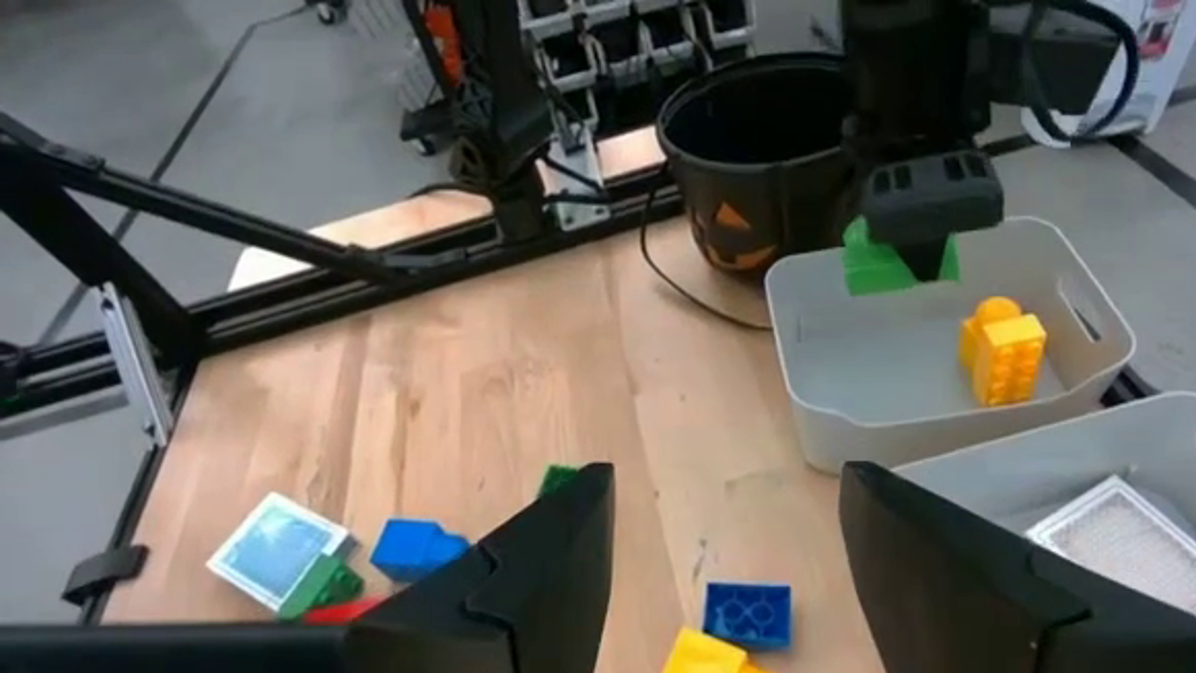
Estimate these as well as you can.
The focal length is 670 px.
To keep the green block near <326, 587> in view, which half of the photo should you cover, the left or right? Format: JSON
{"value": "right"}
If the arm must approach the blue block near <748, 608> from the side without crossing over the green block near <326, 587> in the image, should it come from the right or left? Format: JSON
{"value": "right"}
